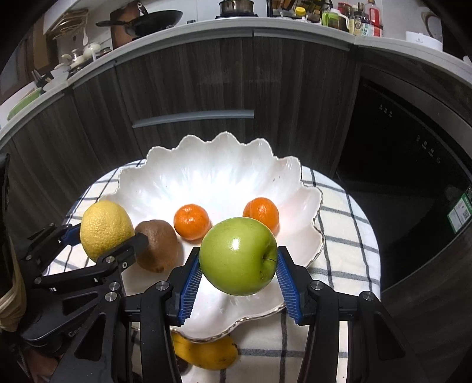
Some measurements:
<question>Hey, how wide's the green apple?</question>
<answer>1.8 inches.</answer>
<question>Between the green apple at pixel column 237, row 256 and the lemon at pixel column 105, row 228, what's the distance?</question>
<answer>4.2 inches.</answer>
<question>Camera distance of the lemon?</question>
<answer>4.5 inches.</answer>
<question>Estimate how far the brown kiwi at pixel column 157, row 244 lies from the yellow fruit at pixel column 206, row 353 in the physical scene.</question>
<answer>4.8 inches.</answer>
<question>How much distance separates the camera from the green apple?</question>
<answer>3.4 inches.</answer>
